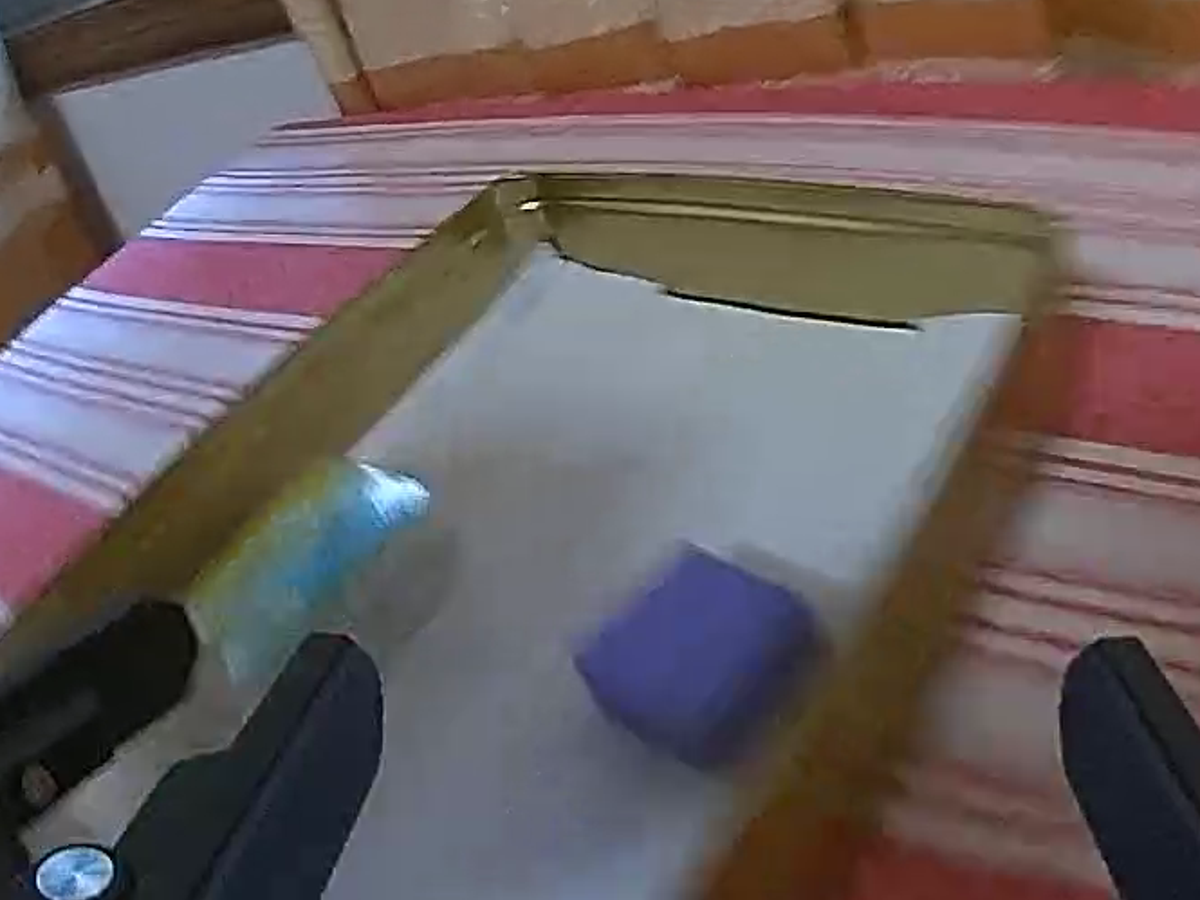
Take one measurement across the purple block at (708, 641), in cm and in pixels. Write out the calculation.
Physical size ~ 4.2 cm
Edges: (636, 734), (759, 577)
Size in the image = sqrt((759 - 636)**2 + (734 - 577)**2) = 199 px
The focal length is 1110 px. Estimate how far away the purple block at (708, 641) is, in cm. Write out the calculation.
Depth = focal length * physical size / size in the image = 1110 * 4.2 / 199 = 23.4 cm
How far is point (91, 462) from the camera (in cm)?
39.1
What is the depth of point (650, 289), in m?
0.369
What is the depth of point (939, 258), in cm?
30.5
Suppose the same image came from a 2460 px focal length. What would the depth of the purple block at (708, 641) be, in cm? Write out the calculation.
Depth = focal length * physical size / size in the image = 2460 * 4.2 / 199 = 51.9 cm
